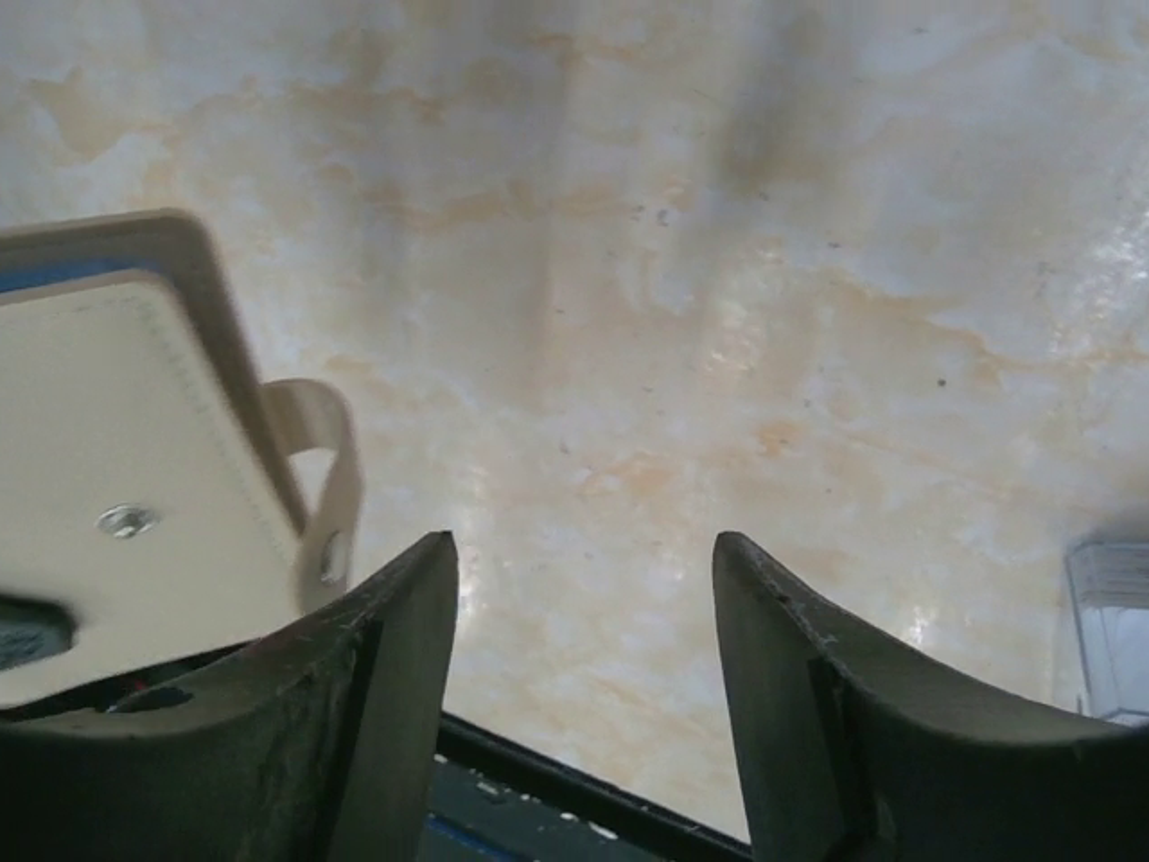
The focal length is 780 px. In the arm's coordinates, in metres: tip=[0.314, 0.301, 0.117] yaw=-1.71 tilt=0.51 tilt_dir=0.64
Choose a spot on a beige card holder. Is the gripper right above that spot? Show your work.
Beige card holder: at (42, 404)
Where the gripper would land: (710, 356)
Offset right in the image ~ -0.069 m
Offset up in the image ~ 0.038 m (measured parallel to the ground, though from here the point appears below the landing spot)
Image right, in the arm's axes = (cos(yaw), sin(yaw)) = (cos(-1.71), sin(-1.71)) = (-0.139, -0.990)
Image up, in the arm's axes = (-sin(yaw), cos(yaw)) = (0.990, -0.139)
Move = offset right * image right + offset up * image up = -0.069 * (-0.139, -0.990) + 0.038 * (0.990, -0.139) = (0.047, 0.063) m
Target = tip + move = (0.314, 0.301) + (0.047, 0.063) = (0.361, 0.364) m
Length of the move = sqrt(0.047**2 + 0.063**2) = 0.079 m
Lined up (within 0.02 m)? 0.079 >= 0.02, so no
